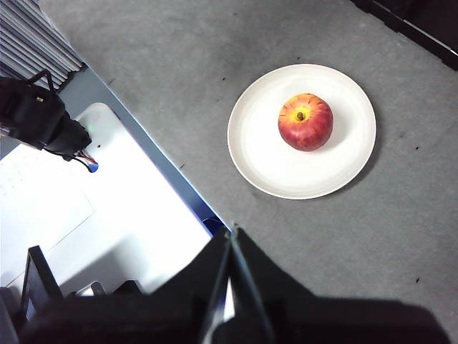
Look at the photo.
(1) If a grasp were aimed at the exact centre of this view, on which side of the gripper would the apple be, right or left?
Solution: right
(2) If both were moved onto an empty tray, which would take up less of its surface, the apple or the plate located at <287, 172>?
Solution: the apple
